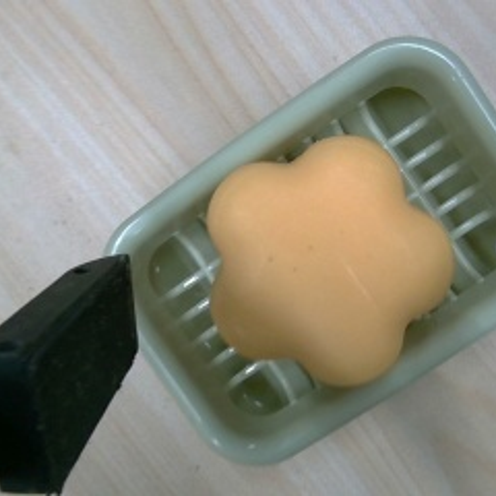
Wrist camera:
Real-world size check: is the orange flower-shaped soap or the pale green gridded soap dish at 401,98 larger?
the pale green gridded soap dish

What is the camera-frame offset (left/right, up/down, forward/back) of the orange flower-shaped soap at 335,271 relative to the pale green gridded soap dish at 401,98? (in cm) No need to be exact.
2 cm to the left, then 5 cm down, then 3 cm back

